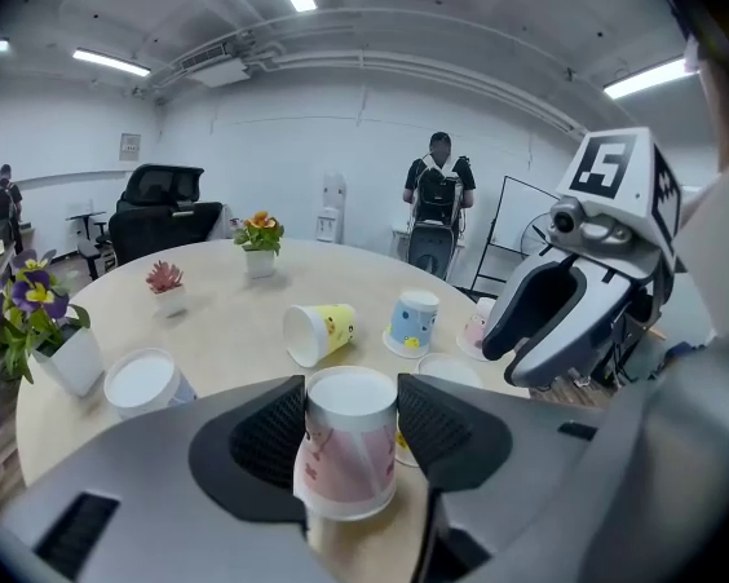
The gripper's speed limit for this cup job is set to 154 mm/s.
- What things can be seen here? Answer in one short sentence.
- There are paper cups, potted plants, a round table, robot grippers, a black office chair, a whiteboard, a water dispenser and people.
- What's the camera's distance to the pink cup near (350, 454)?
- Maybe 8.4 centimetres.
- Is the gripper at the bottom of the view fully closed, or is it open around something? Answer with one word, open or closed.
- Open
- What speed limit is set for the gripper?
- 154 mm/s
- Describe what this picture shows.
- A robot gripper holds an upside-down pink and white paper cup over a round table with other paper cups and small potted plants, while another gripper is visible to the right and people stand in the background of the room.
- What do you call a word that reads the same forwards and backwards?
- A word that reads the same both ways is called a palindrome.
